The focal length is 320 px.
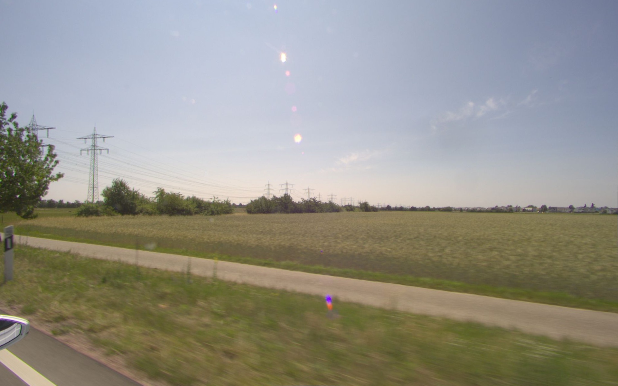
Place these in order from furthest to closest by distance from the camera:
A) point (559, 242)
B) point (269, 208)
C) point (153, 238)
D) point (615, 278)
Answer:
point (269, 208) > point (153, 238) > point (559, 242) > point (615, 278)

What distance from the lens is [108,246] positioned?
20.0 meters

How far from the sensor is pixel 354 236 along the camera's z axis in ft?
58.1

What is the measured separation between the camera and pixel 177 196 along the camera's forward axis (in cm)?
5170

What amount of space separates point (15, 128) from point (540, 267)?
24051 millimetres

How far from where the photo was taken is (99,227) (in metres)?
24.4

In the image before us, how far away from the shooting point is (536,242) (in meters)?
15.7

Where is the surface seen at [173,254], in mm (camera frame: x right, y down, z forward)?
(-7072, 2819, 16490)

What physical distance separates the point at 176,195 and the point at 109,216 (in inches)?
584

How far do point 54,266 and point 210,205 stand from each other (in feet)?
178

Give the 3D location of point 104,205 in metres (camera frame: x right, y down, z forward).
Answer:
(-32.02, 1.03, 49.30)

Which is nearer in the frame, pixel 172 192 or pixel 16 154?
pixel 16 154

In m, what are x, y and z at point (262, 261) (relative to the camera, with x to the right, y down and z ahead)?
(-2.10, 2.68, 14.06)

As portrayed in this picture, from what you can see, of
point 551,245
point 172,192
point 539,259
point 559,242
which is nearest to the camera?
point 539,259

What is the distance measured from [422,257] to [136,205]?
47991mm

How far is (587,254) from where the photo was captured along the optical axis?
12087 millimetres

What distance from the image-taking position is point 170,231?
20807 millimetres

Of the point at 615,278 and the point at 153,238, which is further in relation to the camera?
the point at 153,238

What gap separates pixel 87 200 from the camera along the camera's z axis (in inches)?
1862

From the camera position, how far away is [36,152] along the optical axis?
1666 cm

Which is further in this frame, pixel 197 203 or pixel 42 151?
pixel 197 203

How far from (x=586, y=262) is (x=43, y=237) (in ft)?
112

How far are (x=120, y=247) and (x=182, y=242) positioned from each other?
12.9ft
